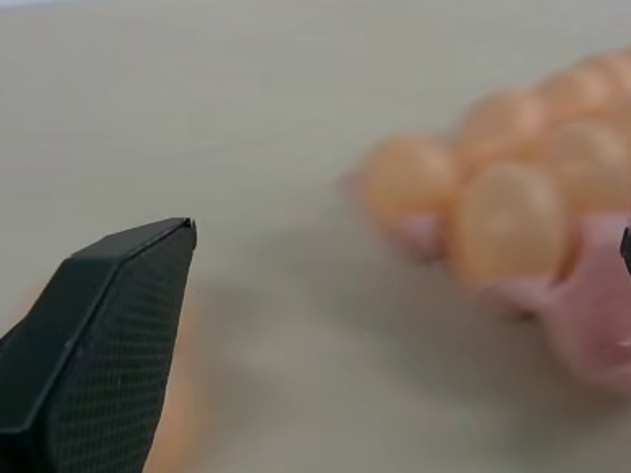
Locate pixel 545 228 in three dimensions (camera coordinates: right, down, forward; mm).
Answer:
(72, -2, 195)

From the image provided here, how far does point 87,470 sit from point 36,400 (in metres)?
0.01

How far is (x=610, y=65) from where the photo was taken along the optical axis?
0.27 meters

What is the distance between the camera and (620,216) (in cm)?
20.2

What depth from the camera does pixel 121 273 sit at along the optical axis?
7.6cm

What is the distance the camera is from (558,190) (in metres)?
0.20

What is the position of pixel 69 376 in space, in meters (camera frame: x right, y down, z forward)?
(-0.024, 0.013, 0.064)

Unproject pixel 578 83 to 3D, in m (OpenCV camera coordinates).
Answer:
(0.109, -0.064, 0.256)

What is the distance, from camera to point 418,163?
22.4 centimetres

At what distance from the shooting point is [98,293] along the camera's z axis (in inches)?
2.84

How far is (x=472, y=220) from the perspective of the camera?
20.8 centimetres

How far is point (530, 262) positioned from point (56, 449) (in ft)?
0.54

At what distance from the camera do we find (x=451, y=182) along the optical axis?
22.3cm

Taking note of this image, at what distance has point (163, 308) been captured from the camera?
3.58 inches
